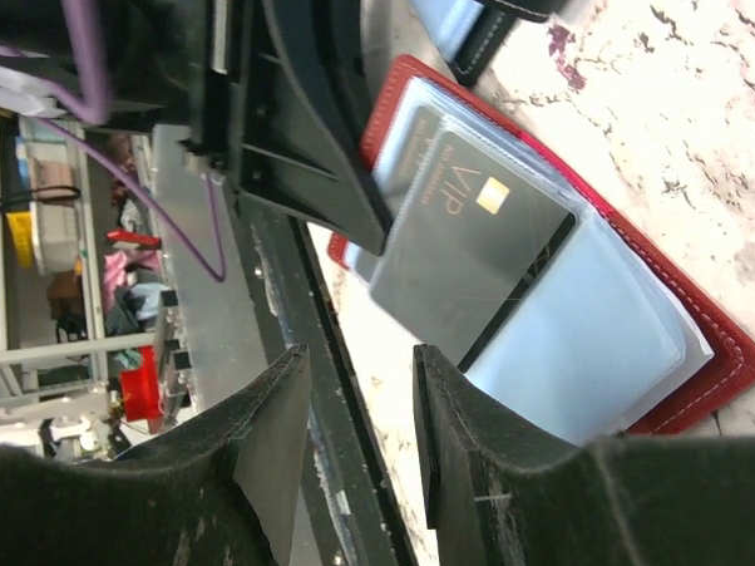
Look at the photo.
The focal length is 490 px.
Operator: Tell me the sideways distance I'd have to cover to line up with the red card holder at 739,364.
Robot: right 94 millimetres
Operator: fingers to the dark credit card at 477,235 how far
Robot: about 65 millimetres
